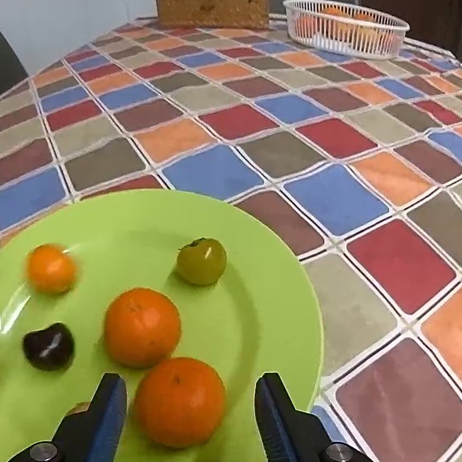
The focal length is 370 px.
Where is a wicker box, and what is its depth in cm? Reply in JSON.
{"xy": [183, 6], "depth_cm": 65.4}
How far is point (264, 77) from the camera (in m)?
0.447
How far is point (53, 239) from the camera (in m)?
0.243
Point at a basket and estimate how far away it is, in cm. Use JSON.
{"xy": [339, 27], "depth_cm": 51.9}
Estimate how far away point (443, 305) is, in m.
0.202
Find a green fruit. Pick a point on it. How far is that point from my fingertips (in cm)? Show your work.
Where the fingertips would meet: pixel (194, 384), depth ≈ 12.9 cm
Green fruit: pixel (200, 264), depth ≈ 20.6 cm
Ahead = object depth - fingertip depth = 20.6 - 12.9 = 7.7 cm
Right of the fingertips ≈ 0.4 cm
Down from the fingertips ≈ -4.7 cm
Total distance = sqrt(ahead^2 + right^2 + down^2) = sqrt(7.7^2 + 0.4^2 + (-4.7)^2) = 9.0 cm
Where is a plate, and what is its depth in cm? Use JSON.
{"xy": [256, 323], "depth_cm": 19.4}
